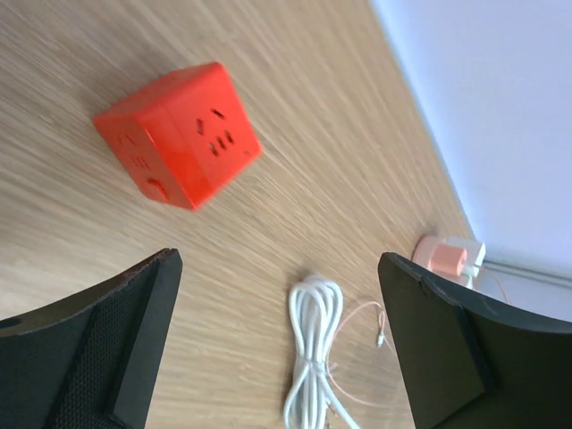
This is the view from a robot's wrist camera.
Query: Relative to the hand, does the red plug cube at (181, 136) fall on the left or right?
Result: left
Query: depth of the red plug cube at (181, 136)
Give it in centimeters.
Result: 17.5 centimeters
